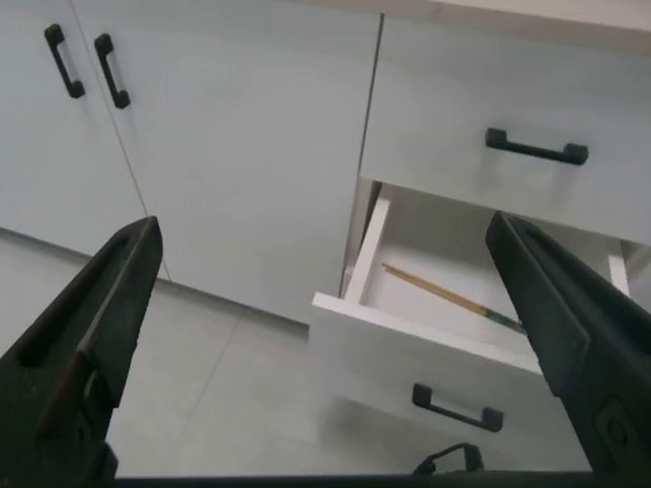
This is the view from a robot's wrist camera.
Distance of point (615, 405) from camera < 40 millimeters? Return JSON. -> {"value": false}
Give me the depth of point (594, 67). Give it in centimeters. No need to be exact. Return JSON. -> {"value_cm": 43}
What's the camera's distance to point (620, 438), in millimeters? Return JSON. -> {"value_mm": 84}
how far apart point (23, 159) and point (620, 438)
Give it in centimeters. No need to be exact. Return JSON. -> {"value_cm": 96}
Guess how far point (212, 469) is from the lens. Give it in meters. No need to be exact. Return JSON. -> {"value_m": 0.85}
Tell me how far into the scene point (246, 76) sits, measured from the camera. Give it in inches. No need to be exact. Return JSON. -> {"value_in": 21}
